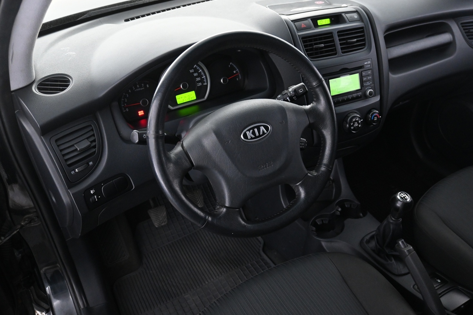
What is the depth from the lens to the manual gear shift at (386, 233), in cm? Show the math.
Edge pixels: (401, 191), (396, 274)
Actual size across the line of sight: about 21.8 cm
Size in pixels = sqrt((401 - 396)^2 + (274 - 191)^2) = 83 px
Focal length: about 420 px
Distance from the camera = focal length * actual size / size in pixels = 420 * 21.8 / 83 = 110.3 cm
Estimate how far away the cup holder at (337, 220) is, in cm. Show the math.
Edge pixels: (316, 235), (360, 204)
Actual size across the line of sight: about 16.8 cm
Size in pixels = sqrt((360 - 316)^2 + (235 - 204)^2) = 54 px
Distance from the camera = focal length * actual size / size in pixels = 420 * 16.8 / 54 = 130.7 cm
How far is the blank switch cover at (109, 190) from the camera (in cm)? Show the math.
Edge pixels: (106, 183), (112, 196)
Actual size across the line of sight: about 3.2 cm
Size in pixels = sqrt((112 - 106)^2 + (196 - 183)^2) = 14 px
Distance from the camera = focal length * actual size / size in pixels = 420 * 3.2 / 14 = 96.0 cm
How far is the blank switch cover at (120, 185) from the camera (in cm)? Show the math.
Edge pixels: (118, 177), (124, 190)
Actual size across the line of sight: about 3.1 cm
Size in pixels = sqrt((124 - 118)^2 + (190 - 177)^2) = 14 px
Distance from the camera = focal length * actual size / size in pixels = 420 * 3.1 / 14 = 93.0 cm
